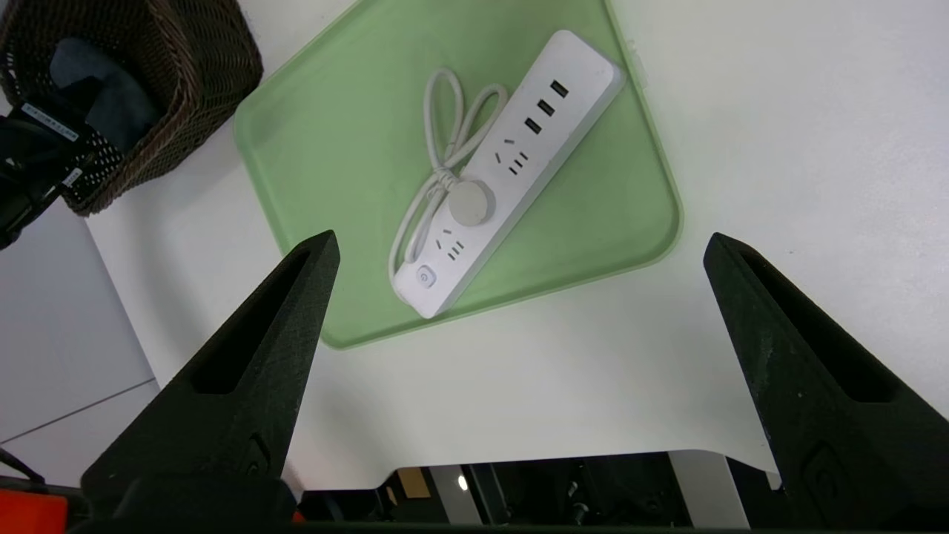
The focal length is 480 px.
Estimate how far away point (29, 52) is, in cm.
50.7
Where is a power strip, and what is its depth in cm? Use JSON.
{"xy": [571, 84], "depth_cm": 29.7}
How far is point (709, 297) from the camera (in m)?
0.316
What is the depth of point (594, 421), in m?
0.381
